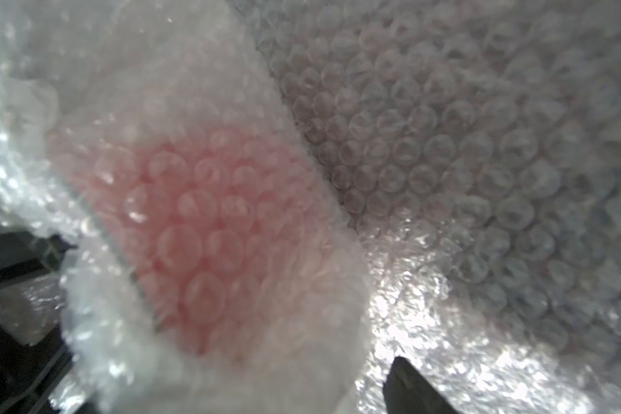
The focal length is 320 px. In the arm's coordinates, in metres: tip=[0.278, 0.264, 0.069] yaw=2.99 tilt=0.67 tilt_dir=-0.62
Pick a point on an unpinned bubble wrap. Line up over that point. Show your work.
Unpinned bubble wrap: pixel (491, 61)
Going straight down, the gripper lands at: (341, 295)
Offset right in the picture ≈ 0.045 m
Offset up in the picture ≈ 0.087 m
Picture right, in the arm's axes = (cos(yaw), sin(yaw)) = (cos(2.99), sin(2.99)) = (-0.989, 0.151)
Picture up, in the arm's axes = (-sin(yaw), cos(yaw)) = (-0.151, -0.989)
Move = offset right × picture right + offset up × picture up = 0.045 × (-0.989, 0.151) + 0.087 × (-0.151, -0.989) = (-0.058, -0.079) m
New position = tip + move = (0.278, 0.264) + (-0.058, -0.079) = (0.220, 0.185) m
Length of the move = √((-0.058)² + (-0.079)²) = 0.098 m
Lined up to begin with (within 0.02 m)? 0.098 ≥ 0.02, so no
